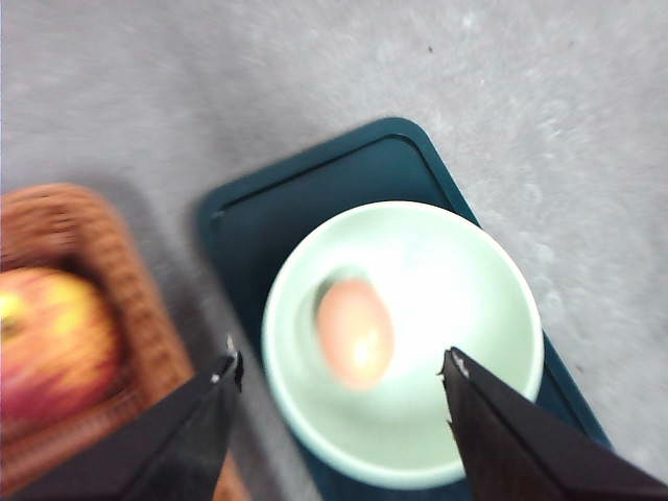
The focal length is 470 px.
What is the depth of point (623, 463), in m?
0.08
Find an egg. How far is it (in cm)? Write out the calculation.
Pixel: (353, 323)
Opposite edges: (341, 281), (371, 386)
Size in pixels = √((371 − 341)² + (386 − 281)²) = 109 px
Actual size ≈ 6.4 cm
Distance = focal length × actual size / size in pixels = 470 × 6.4 / 109 = 27.6 cm
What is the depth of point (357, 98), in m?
0.34
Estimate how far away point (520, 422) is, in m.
0.09
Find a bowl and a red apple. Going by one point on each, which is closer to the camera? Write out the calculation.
Bowl: pixel (451, 287), depth ≈ 28.2 cm
Red apple: pixel (61, 349), depth ≈ 20.6 cm
Comparison: 20.6 < 28.2
Closer to the camera: red apple
